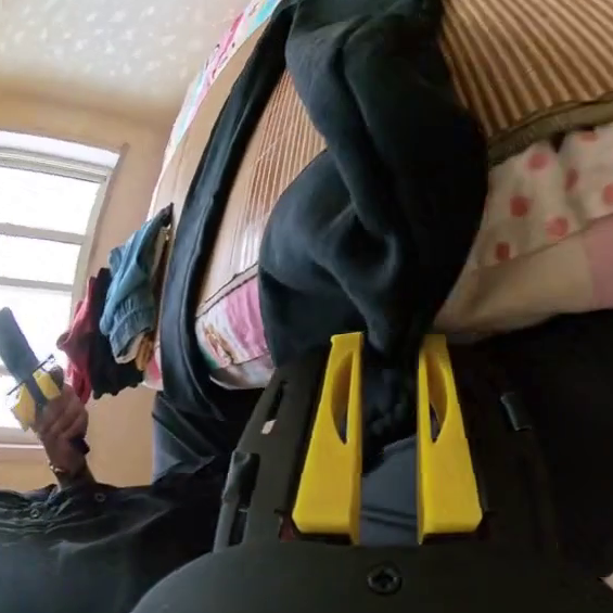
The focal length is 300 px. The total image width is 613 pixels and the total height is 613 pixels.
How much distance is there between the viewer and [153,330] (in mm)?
660

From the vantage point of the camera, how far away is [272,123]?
1.106ft

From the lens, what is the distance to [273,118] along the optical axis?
339 millimetres

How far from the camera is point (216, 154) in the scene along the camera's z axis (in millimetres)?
444

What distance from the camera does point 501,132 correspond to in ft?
0.372

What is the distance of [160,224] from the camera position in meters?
0.713

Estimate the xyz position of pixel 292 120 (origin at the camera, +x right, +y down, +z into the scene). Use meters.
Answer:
(-0.023, -0.193, 0.293)

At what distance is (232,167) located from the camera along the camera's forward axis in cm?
39.8

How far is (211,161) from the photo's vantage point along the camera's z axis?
45.9cm

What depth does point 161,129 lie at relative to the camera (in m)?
1.856
